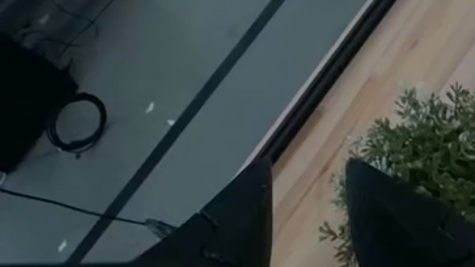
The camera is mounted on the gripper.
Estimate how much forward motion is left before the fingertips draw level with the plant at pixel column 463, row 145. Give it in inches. 6.0 in
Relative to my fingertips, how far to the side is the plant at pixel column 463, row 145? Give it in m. Right by 0.115 m
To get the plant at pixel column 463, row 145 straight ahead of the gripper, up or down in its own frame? Down
